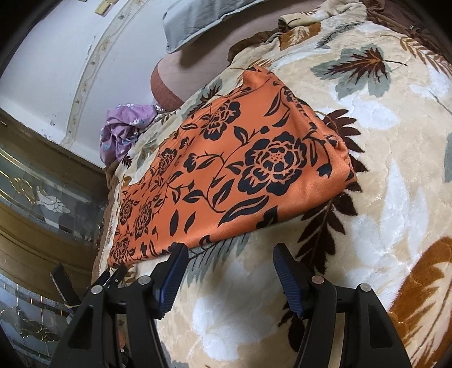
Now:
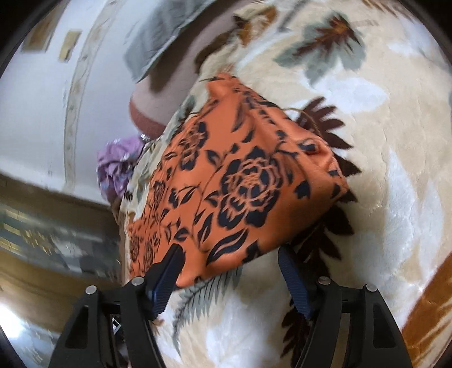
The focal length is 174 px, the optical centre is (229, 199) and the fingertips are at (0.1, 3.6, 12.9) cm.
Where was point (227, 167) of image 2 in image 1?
[254, 143]
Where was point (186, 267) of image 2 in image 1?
[195, 226]
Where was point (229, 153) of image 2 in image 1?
[258, 132]
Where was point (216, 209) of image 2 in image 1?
[238, 176]
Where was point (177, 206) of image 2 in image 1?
[192, 170]
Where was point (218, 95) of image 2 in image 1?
[253, 84]
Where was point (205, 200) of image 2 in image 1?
[227, 168]
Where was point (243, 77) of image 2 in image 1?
[279, 75]
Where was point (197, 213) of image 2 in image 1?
[215, 178]
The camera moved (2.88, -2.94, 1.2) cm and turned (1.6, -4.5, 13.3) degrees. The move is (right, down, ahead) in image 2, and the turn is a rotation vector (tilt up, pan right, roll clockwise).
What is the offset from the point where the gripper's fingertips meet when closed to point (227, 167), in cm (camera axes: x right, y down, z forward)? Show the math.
In image 1: (254, 143)
Lens distortion: small
With the camera's turn undone = (254, 143) rotated by (-1.6, 4.5, -13.3) degrees = (255, 142)
Disparity in x = 255 − 227 = 28 px
Pixels from centre = 255 − 229 = 26 px
Depth = (focal length × move right − pixels from centre × move ahead) / disparity = (174 × 2.88 − 26 × 1.2) / 28 = (501.12 − 31.2) / 28 = 469.92 / 28 = 16.8 cm
Right of the camera = (x − centre x) × depth / focal length = (227 − 229) × 16.8 / 174 = -0.2 cm
Down from the camera = (y − centre y) × depth / focal length = (167 − 199) × 16.8 / 174 = -3.1 cm
From the fingertips = (right, down, depth) − fingertips = (-0.2, -3.1, 16.8) − (0.1, 3.6, 12.9) = (-0.3, -6.7, 3.9) cm
Between the fingers? no
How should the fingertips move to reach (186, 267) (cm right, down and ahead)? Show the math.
In image 1: (195, 226)
Lens distortion: too large to triangulate
Depth ≈ 16.1 cm
Right of the camera ≈ -4.2 cm
Down from the camera ≈ 6.8 cm
From the fingertips = (right, down, depth) − fingertips = (-4.2, 6.8, 16.1) − (0.1, 3.6, 12.9) = (-4.3, 3.2, 3.2) cm
Between the fingers? no
